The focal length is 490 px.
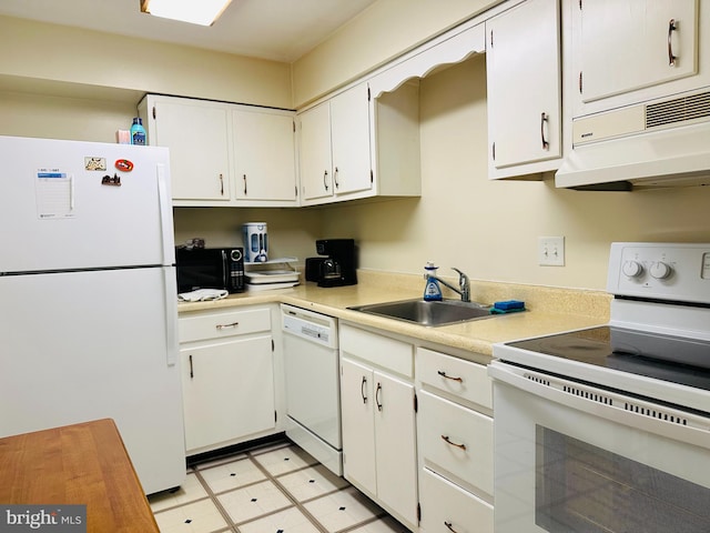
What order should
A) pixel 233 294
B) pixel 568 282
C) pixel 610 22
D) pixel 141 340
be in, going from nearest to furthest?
1. pixel 610 22
2. pixel 568 282
3. pixel 141 340
4. pixel 233 294

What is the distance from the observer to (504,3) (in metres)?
1.73

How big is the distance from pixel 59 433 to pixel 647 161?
1.52 metres

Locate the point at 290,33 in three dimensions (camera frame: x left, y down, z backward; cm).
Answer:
(37, -131, -276)

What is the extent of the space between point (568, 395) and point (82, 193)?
2.02 metres

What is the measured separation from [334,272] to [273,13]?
1.49 m

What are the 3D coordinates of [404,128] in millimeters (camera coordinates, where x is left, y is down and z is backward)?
(-262, -734, -2592)

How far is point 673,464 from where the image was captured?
3.10 ft

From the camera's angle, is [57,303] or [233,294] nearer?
[57,303]

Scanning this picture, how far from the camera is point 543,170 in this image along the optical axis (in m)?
1.66

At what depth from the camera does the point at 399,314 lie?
2359mm

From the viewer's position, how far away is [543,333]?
154cm

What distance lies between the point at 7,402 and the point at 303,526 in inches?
52.1

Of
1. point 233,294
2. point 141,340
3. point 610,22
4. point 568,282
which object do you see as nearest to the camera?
point 610,22

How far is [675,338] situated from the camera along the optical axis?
1365 mm

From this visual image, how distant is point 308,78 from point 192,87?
696mm

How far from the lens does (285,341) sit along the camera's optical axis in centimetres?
275

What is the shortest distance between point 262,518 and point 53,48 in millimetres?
2524

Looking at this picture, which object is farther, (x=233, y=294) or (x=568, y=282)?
(x=233, y=294)

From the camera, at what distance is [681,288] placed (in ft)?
4.52

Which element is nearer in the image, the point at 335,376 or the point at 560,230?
the point at 560,230

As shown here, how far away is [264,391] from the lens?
2.77m

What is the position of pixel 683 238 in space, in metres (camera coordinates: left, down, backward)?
(-1.04, -0.09, -1.54)
